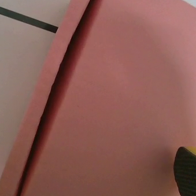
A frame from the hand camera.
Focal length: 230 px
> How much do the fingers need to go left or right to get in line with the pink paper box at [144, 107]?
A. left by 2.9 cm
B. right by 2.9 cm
B.
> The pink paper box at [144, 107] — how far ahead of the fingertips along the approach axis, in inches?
0.3 in
